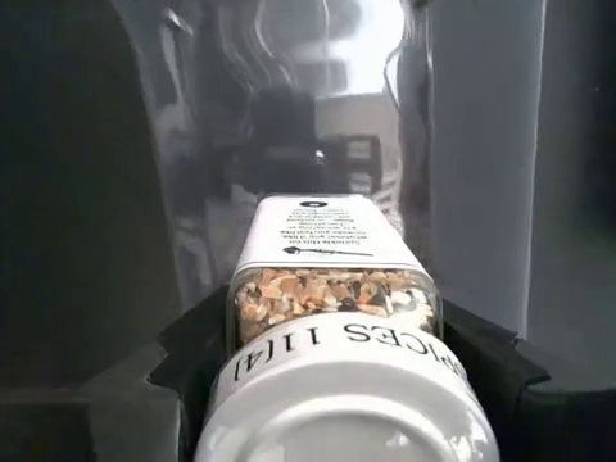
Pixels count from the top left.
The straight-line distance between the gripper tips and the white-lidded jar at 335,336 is 2 in.
